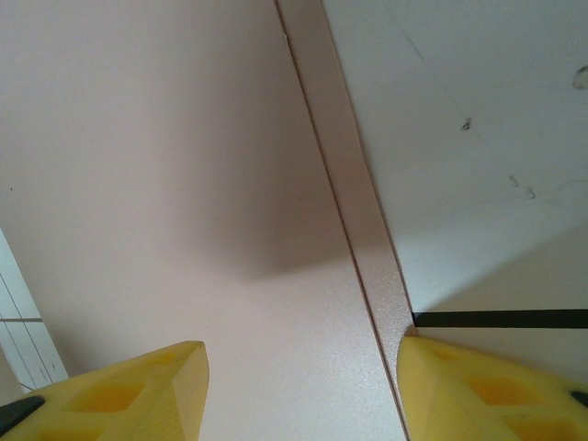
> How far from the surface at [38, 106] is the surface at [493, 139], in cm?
19.9
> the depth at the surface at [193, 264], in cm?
13.7
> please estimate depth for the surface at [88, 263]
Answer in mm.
199
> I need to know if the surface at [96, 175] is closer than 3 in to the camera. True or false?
False
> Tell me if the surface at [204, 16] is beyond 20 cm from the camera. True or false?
False
